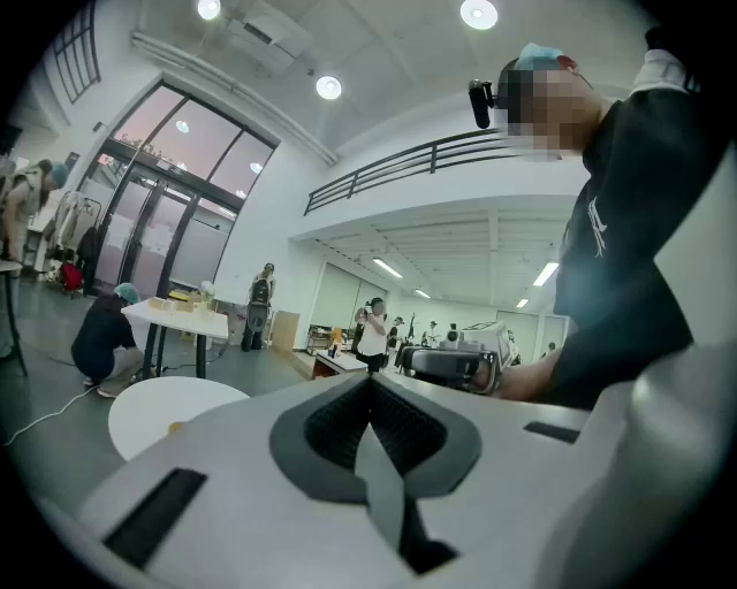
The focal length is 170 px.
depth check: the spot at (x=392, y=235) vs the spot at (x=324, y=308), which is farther the spot at (x=324, y=308)
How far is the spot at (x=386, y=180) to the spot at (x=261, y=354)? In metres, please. approximately 3.21 metres
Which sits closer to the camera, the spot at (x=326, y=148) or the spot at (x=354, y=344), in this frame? the spot at (x=326, y=148)
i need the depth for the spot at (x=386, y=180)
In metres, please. approximately 2.19 metres
